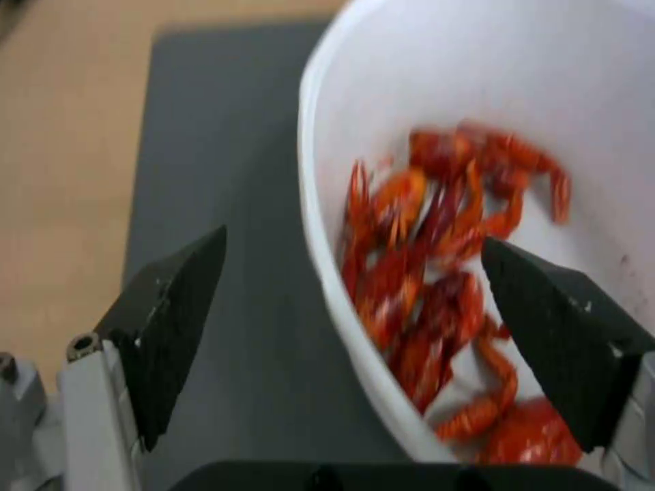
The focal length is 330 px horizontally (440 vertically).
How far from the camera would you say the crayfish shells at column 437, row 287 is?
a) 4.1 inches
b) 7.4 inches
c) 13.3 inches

b

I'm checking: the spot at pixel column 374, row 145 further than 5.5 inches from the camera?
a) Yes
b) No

a

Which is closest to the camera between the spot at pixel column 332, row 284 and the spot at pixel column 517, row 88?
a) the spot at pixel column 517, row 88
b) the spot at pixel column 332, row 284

b

